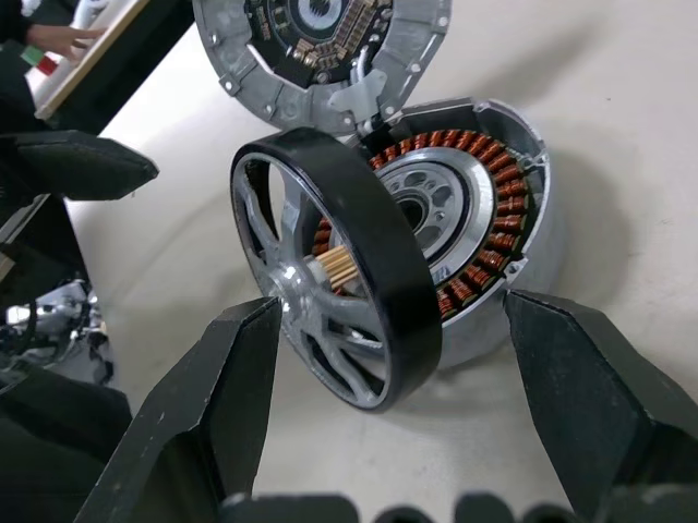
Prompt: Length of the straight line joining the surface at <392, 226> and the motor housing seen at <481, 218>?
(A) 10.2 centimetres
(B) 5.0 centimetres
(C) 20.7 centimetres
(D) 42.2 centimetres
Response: B

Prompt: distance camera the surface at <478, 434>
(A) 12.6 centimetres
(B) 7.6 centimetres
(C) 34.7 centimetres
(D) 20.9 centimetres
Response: A

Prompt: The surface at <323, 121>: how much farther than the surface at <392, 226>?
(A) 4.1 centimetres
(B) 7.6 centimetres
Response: B

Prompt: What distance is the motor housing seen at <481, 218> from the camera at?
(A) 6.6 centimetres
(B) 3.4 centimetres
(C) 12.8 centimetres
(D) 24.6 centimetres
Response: C

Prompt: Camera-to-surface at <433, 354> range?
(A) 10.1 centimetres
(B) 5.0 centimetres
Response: A

